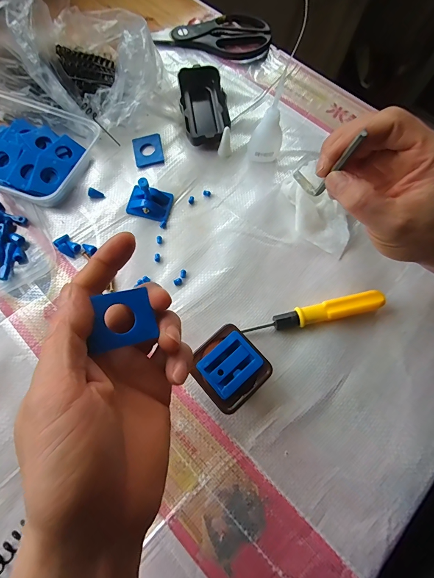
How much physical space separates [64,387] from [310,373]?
0.706 ft

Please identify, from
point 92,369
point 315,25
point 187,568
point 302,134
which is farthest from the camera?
point 315,25

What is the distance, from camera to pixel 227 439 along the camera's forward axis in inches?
10.64

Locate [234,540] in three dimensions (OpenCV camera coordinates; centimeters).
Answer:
(1.1, 17.9, 24.9)

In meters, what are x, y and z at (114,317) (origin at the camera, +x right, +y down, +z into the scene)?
(-0.066, 0.017, 0.203)

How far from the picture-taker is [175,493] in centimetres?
25.6

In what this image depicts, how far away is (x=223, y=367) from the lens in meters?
0.27

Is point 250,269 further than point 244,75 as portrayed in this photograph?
No

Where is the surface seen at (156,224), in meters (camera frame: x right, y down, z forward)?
(-0.064, -0.069, 0.331)

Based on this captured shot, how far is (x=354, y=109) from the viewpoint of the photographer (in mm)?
401

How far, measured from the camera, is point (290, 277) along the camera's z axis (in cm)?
32.3

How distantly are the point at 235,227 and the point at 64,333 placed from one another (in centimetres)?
22.3

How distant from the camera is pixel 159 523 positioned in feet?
0.82

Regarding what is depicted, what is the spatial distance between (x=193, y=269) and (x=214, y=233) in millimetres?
46

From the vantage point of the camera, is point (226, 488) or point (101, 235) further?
point (101, 235)

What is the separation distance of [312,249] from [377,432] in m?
0.17

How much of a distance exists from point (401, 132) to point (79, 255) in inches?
11.19

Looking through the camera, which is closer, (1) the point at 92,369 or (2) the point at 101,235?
(1) the point at 92,369

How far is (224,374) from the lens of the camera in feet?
0.87

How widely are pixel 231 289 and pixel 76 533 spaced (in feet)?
0.71

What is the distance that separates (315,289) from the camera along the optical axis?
32.0 centimetres

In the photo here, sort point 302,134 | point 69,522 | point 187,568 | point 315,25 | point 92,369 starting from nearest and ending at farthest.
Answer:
1. point 69,522
2. point 92,369
3. point 187,568
4. point 302,134
5. point 315,25

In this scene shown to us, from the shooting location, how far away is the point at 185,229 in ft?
1.09
